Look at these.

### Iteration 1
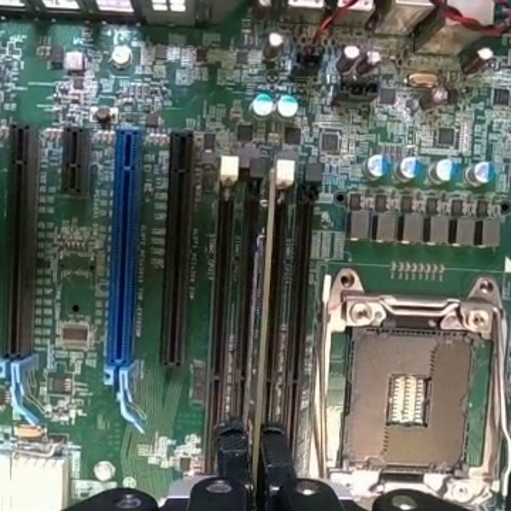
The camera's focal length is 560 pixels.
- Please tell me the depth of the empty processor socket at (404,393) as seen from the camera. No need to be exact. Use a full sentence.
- Seen from the camera, the empty processor socket at (404,393) lies at a depth of 0.22 m.

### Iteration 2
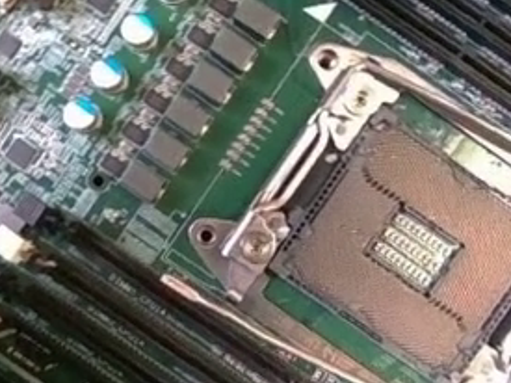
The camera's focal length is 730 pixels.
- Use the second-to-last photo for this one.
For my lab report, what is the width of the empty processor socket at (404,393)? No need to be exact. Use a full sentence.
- Measured across, the empty processor socket at (404,393) comes to 0.05 m.
